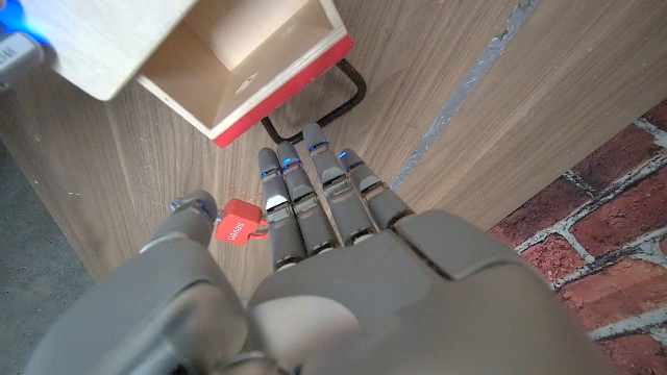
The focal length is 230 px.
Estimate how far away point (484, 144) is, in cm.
32.1
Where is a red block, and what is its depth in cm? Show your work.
Pixel: (240, 225)
Edges: (237, 245), (251, 205)
Size in the image = sqrt((251 - 237)^2 + (245 - 205)^2) = 42 px
True size ≈ 6.6 cm
Distance from the camera = focal length * true size / size in the image = 230 * 6.6 / 42 = 36.1 cm
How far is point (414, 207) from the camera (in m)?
0.407
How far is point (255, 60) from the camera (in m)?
0.194
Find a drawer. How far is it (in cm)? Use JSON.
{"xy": [242, 54], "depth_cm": 21.4}
